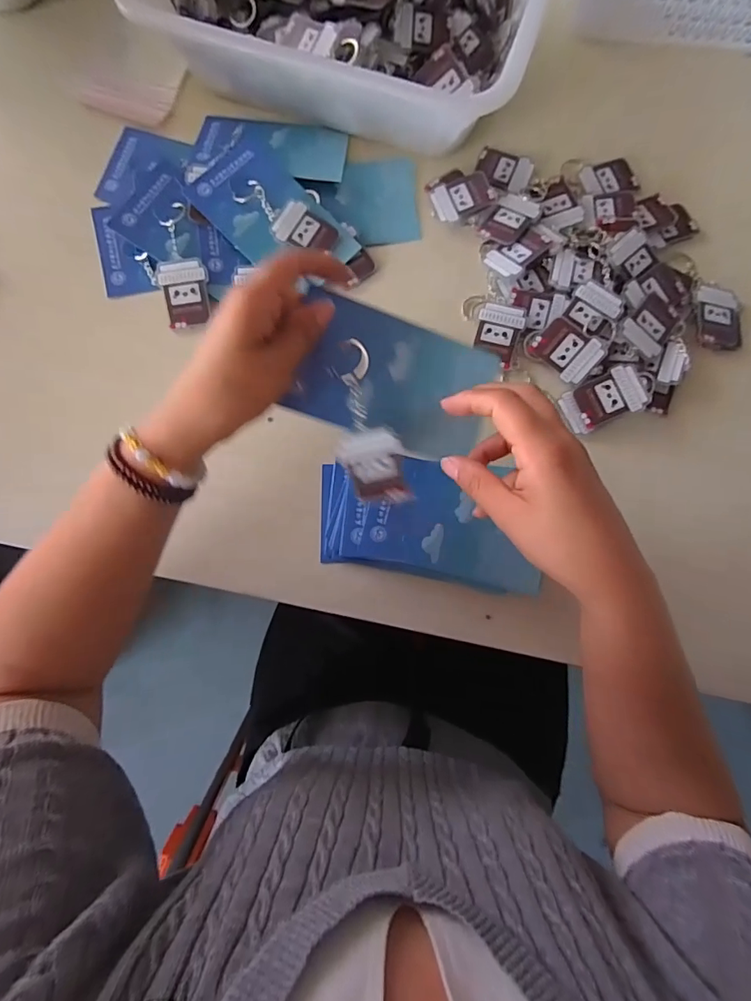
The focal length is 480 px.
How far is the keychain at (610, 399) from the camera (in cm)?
38.8
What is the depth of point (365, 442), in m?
0.295
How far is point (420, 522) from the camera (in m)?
0.353
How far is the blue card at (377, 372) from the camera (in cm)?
30.4
